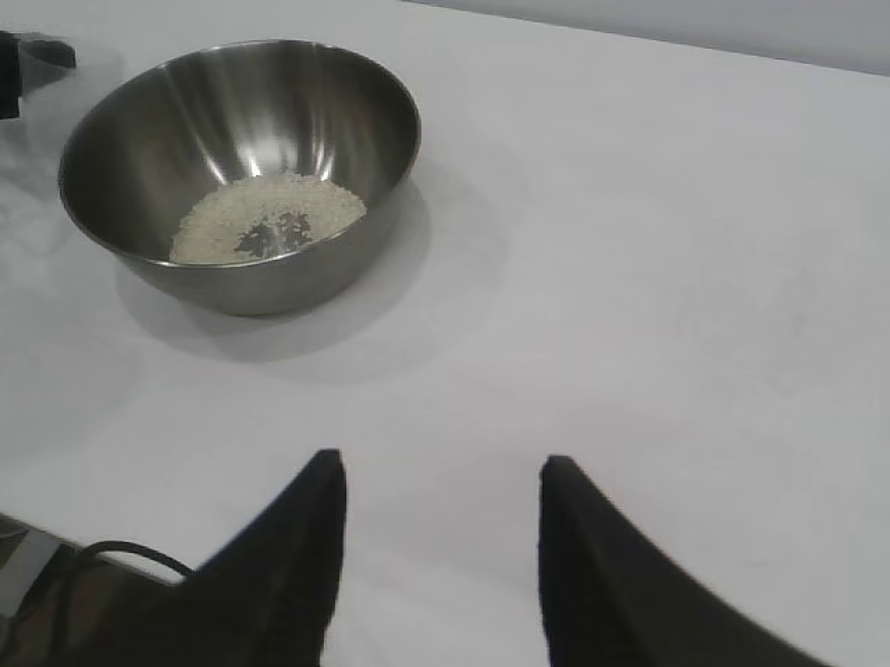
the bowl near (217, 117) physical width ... 15 centimetres
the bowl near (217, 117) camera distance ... 37 centimetres
